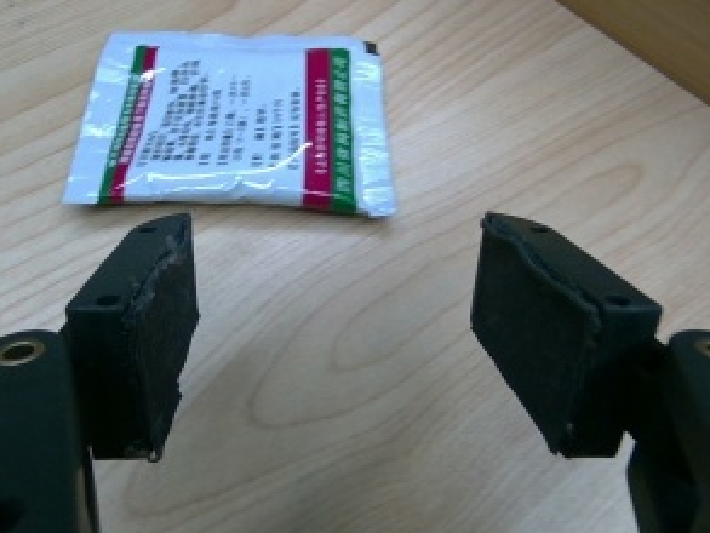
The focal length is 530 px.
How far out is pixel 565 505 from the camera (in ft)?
0.359

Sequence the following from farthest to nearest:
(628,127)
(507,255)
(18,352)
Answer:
(628,127) > (507,255) > (18,352)

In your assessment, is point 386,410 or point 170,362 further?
point 386,410

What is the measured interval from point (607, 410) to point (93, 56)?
0.532 feet

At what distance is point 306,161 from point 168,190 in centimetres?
3.5

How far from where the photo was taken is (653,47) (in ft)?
0.560

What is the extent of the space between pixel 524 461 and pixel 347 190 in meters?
0.072

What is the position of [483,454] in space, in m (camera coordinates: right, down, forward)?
(0.026, 0.039, 0.112)

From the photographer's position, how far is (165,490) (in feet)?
0.330

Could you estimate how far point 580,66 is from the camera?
0.562 ft

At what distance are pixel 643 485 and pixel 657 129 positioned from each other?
128mm

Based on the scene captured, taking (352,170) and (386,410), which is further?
(352,170)

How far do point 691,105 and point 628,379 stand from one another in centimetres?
13.3

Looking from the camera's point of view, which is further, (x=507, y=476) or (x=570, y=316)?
(x=507, y=476)

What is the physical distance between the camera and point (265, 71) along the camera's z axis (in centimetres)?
14.7

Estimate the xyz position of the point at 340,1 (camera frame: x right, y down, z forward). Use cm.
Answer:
(-0.5, -8.9, 17.6)

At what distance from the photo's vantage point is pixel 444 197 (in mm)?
142

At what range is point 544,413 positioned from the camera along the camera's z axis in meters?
0.079

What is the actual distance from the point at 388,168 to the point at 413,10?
0.070 metres

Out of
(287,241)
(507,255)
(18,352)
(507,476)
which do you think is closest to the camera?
(18,352)

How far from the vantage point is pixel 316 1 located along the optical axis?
0.573 ft

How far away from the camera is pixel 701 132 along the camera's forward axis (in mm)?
163

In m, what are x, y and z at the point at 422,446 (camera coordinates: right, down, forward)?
(0.014, 0.038, 0.111)
